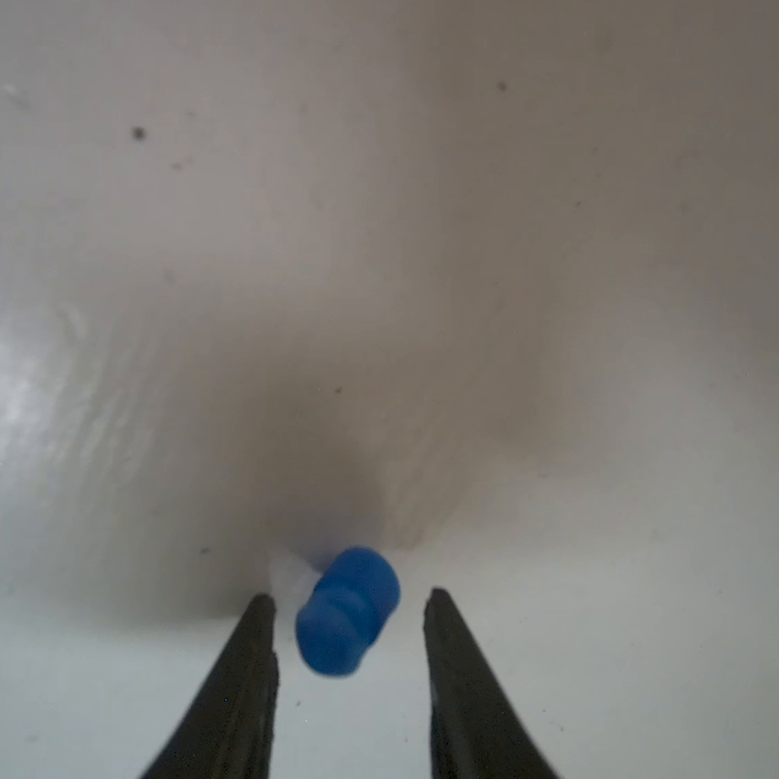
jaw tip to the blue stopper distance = 1 centimeter
